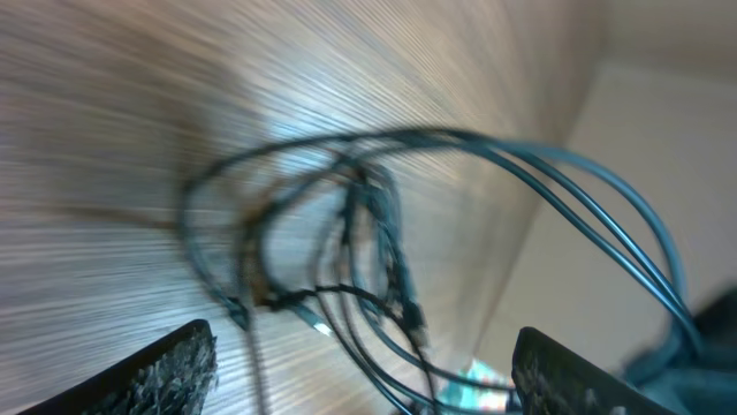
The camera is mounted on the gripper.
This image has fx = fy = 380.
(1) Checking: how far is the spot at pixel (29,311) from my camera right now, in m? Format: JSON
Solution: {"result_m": 0.116}
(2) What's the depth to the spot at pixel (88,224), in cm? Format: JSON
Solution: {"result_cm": 12.0}
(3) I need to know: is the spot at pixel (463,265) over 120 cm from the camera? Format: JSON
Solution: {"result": false}
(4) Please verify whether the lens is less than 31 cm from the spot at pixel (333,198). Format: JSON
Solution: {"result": true}
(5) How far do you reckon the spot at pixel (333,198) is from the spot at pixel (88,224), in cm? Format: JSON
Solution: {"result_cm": 12.3}
